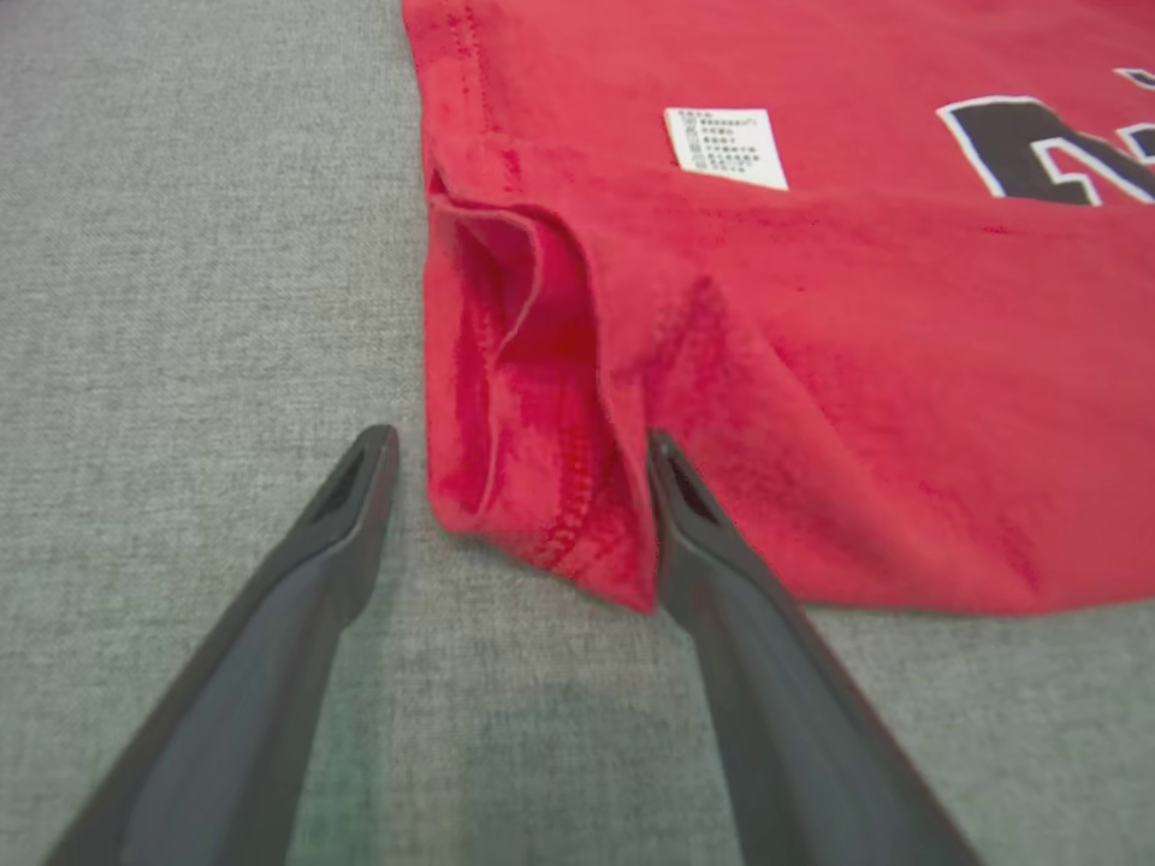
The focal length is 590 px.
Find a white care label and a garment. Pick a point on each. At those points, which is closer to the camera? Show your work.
White care label: pixel (720, 136), depth ≈ 14.1 cm
Garment: pixel (934, 340), depth ≈ 11.5 cm
Comparison: 11.5 < 14.1
Closer to the camera: garment
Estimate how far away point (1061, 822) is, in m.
0.083
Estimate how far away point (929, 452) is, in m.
0.105
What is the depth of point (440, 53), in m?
0.150
